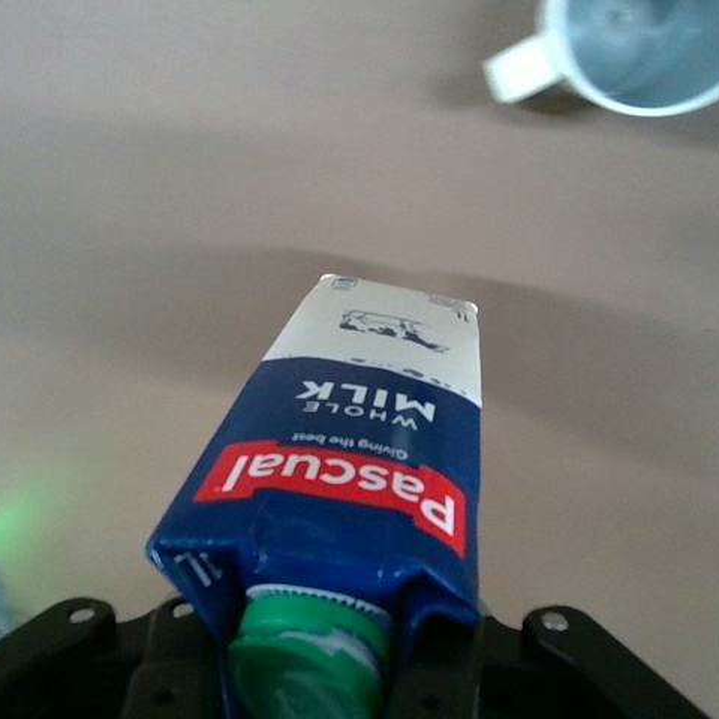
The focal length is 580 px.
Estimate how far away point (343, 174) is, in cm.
34.0
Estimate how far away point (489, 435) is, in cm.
39.9
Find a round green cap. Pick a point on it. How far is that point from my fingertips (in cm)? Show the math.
Where the fingertips would meet: at (333, 585), depth ≈ 16.4 cm
Round green cap: at (307, 655), depth ≈ 9.5 cm
Forward = object depth − fingertip depth = 9.5 − 16.4 = -6.9 cm
Right of the fingertips ≈ 0.0 cm
Down from the fingertips ≈ -1.5 cm
Distance = √(forward² + right² + down²) = √((-6.9)² + 0.0² + (-1.5)²) = 7.1 cm
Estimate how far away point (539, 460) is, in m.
0.40
